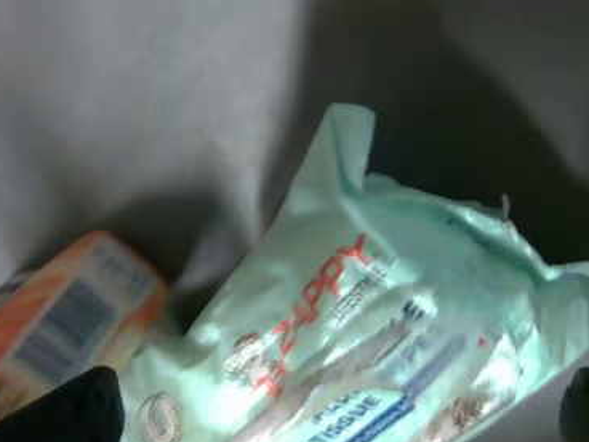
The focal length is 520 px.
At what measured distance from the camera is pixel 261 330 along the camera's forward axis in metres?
0.104

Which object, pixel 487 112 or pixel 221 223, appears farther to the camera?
pixel 221 223

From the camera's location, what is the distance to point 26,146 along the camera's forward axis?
0.142 meters

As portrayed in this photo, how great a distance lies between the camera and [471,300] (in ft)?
0.302

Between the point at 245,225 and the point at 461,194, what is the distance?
5.4 cm

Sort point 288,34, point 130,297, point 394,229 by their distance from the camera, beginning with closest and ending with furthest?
point 394,229
point 288,34
point 130,297

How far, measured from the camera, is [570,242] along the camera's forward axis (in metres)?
0.113

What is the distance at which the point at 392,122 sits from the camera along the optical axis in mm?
114

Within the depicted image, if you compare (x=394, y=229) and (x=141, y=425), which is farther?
(x=141, y=425)

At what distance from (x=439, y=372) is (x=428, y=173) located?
1.74 inches

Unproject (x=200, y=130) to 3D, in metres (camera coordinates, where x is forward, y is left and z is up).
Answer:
(0.127, 0.022, 0.022)

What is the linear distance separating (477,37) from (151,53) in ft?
0.241

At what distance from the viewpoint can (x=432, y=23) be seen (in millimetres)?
104

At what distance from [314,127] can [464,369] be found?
6.1cm

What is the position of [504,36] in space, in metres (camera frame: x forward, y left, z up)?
(0.101, -0.043, 0.038)

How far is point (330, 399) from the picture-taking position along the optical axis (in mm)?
99

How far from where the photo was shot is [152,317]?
13.8 cm

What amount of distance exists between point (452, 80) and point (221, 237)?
0.225ft

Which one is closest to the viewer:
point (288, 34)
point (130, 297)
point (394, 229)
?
point (394, 229)

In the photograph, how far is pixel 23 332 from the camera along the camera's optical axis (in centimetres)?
11.2

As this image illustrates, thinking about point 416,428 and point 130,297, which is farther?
point 130,297

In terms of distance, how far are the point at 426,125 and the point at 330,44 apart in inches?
1.08

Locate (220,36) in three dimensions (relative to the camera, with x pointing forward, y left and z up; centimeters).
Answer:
(11.7, 1.6, 4.1)
